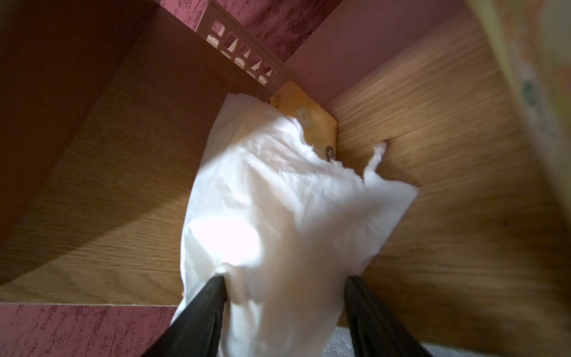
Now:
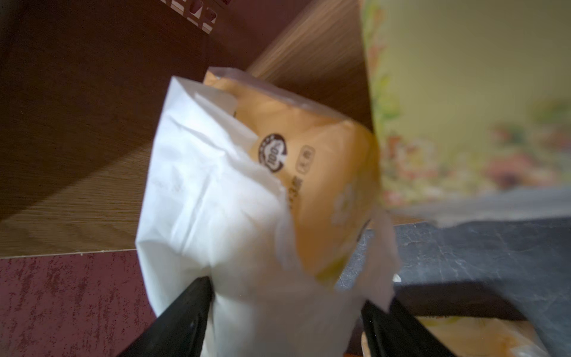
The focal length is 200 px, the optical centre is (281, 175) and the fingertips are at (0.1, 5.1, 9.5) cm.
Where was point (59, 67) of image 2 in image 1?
[135, 113]
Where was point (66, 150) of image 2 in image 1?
[123, 190]
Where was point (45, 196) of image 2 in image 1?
[94, 237]
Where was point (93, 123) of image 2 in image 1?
[152, 165]
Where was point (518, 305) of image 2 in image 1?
out of view
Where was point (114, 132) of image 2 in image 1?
[169, 174]
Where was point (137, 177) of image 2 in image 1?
[180, 222]
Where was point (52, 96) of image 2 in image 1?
[123, 138]
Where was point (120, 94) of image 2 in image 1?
[180, 138]
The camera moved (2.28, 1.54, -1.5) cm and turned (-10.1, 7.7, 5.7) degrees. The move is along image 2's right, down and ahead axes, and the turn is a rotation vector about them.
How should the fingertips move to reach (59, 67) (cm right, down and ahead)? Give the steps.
In image 1: (135, 113)
Lens distortion: small, but non-square pixels can throw off triangulation
Depth ~ 15.4 cm
Right of the camera ~ -17.2 cm
Down from the camera ~ -7.7 cm
From the fingertips = (right, down, depth) - fingertips = (-17.2, -7.7, 15.4) - (0.1, 5.1, 9.5) = (-17.3, -12.8, 5.9) cm
Between the fingers? no
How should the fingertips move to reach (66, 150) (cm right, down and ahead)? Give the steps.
In image 1: (123, 190)
Lens distortion: small, but non-square pixels can throw off triangulation
Depth ~ 14.7 cm
Right of the camera ~ -15.9 cm
Down from the camera ~ -1.7 cm
From the fingertips = (right, down, depth) - fingertips = (-15.9, -1.7, 14.7) - (0.1, 5.1, 9.5) = (-16.0, -6.8, 5.2) cm
Between the fingers? no
